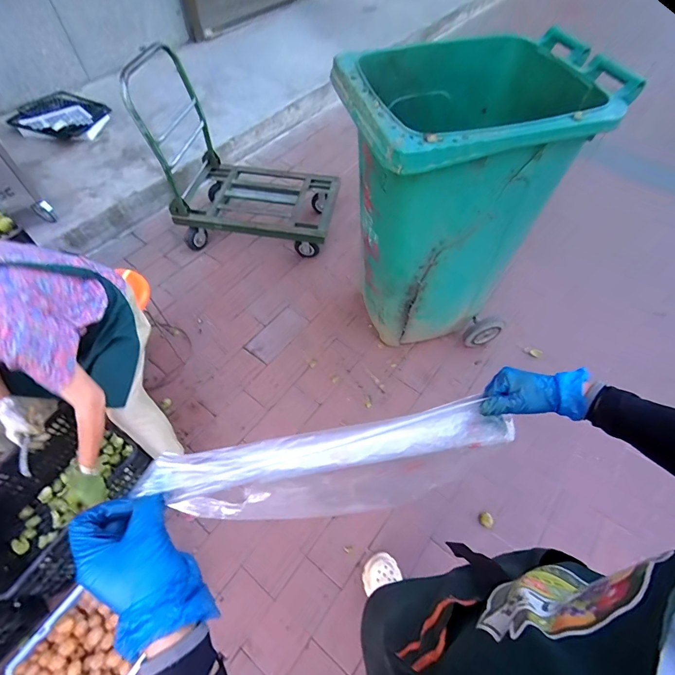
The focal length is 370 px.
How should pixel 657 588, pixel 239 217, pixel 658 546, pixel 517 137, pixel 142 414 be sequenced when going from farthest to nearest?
pixel 239 217 > pixel 658 546 > pixel 142 414 > pixel 517 137 > pixel 657 588

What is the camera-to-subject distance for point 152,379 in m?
1.543

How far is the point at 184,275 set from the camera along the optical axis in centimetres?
189.4

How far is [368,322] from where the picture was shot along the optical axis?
1.672 m

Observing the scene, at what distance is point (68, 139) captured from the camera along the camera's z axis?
7.094 ft

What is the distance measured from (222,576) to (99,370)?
749 mm

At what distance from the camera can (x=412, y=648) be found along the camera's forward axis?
434mm

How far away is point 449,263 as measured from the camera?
1401 millimetres

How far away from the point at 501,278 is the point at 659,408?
1.240 m

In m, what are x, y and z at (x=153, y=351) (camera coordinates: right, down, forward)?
(-0.767, 0.060, 1.554)

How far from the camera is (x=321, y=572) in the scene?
1194mm

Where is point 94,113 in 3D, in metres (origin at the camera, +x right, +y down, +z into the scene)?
(-1.466, -1.351, 2.241)

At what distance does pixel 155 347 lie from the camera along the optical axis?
5.120ft

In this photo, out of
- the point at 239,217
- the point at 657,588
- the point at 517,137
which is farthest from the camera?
the point at 239,217

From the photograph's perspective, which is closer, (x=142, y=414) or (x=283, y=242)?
(x=142, y=414)

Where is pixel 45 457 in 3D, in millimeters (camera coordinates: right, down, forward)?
(-1025, 422, 1306)

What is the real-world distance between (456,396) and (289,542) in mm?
875

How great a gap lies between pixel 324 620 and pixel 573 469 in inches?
37.35

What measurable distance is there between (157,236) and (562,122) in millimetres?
1918

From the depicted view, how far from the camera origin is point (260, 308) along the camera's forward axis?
181.1 cm

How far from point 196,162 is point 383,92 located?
1425 mm

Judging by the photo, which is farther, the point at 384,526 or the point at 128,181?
the point at 128,181

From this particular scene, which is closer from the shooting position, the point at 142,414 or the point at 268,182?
the point at 142,414
